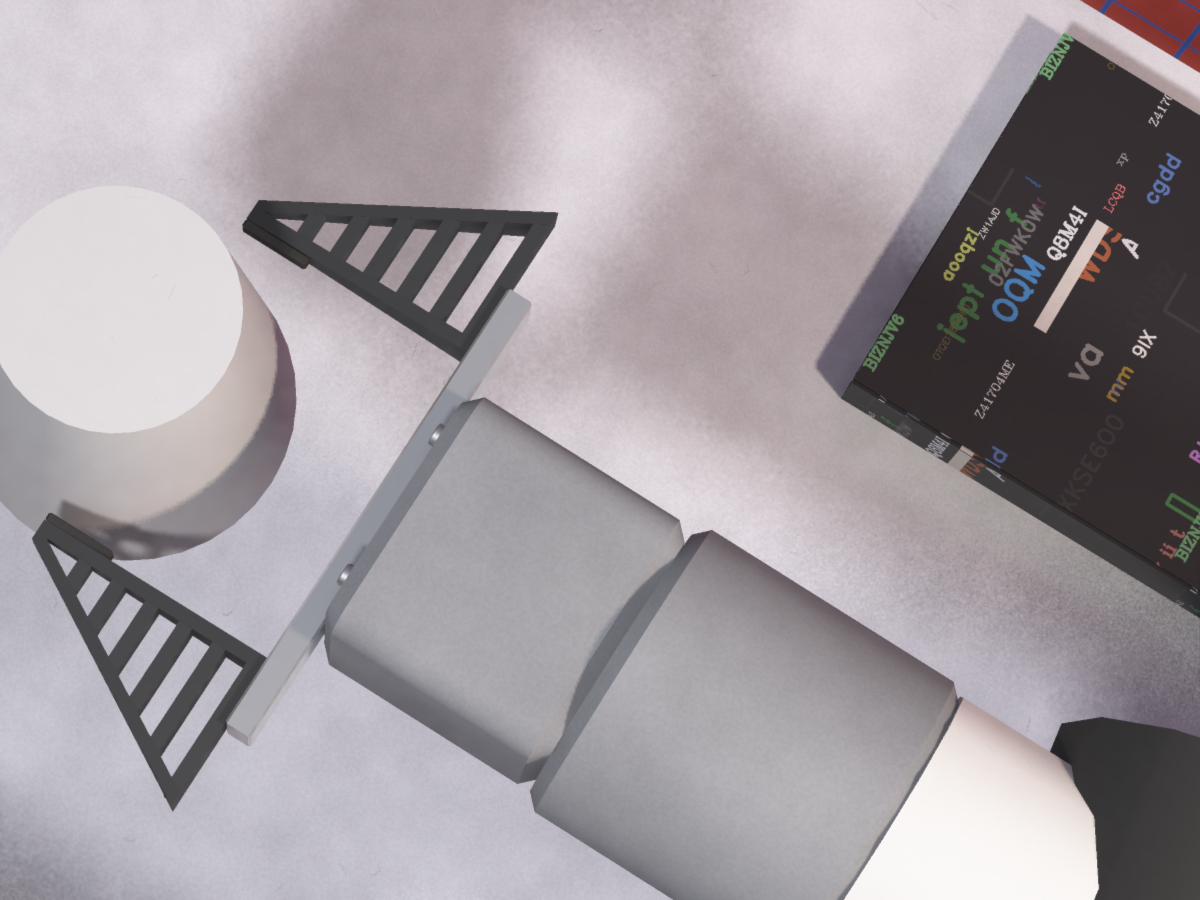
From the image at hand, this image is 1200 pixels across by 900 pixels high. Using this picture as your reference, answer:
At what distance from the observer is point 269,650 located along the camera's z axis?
3.954 ft

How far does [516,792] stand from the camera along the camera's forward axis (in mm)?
1204

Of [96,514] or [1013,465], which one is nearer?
[96,514]

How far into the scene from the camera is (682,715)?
0.87 m

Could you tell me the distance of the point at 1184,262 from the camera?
4.074 ft

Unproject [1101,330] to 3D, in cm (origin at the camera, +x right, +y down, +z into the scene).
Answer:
(14.1, -3.3, 123.4)

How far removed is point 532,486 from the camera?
0.88 m

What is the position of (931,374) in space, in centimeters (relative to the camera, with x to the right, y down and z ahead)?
(9.2, -2.1, 122.6)

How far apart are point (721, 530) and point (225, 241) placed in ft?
0.53

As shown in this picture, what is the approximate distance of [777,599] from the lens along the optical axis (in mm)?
883

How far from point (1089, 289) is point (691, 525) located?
0.428ft

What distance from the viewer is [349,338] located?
4.029 feet

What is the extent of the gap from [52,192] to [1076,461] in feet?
0.97

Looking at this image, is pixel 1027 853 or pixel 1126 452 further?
pixel 1126 452

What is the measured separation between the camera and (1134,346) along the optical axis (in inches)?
48.60

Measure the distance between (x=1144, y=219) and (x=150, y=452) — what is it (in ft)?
1.46

